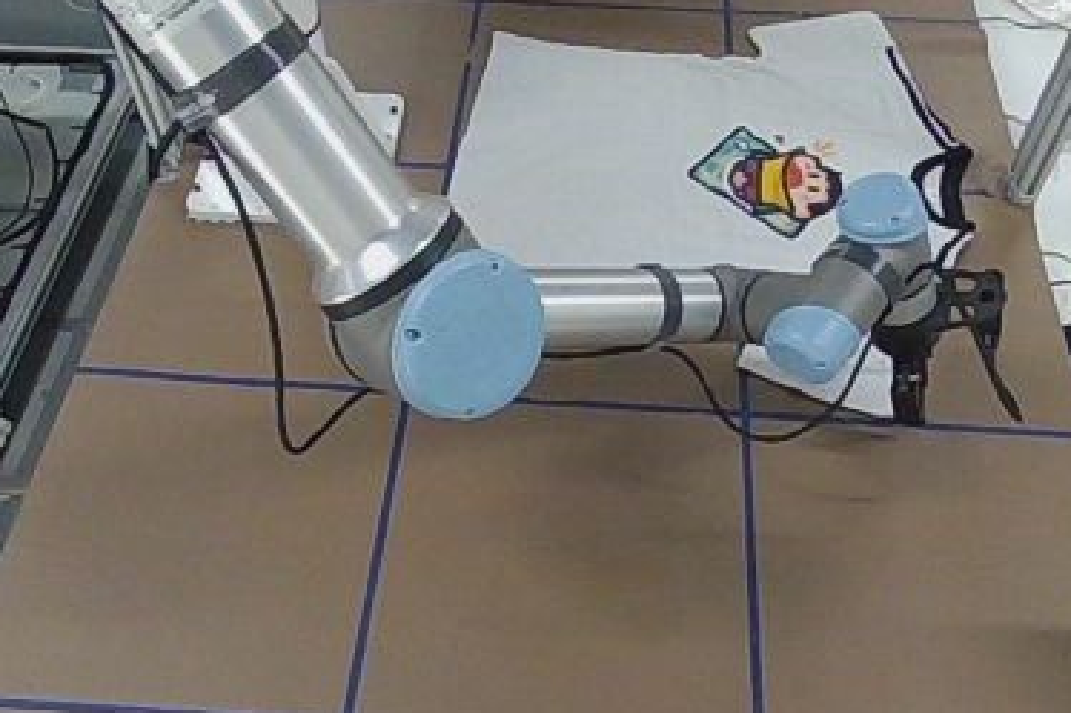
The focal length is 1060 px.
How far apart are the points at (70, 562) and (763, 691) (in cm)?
73.1
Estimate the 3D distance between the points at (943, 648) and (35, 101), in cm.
253.7
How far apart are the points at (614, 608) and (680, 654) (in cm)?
8.2
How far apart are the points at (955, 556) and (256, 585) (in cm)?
74.1
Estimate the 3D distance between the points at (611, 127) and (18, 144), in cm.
180.8
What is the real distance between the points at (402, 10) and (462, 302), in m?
1.165
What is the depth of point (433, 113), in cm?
154.5
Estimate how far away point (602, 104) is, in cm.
155.5
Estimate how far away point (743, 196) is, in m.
1.440
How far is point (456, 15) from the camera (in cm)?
168.8
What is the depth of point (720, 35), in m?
1.655
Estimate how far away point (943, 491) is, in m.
1.181
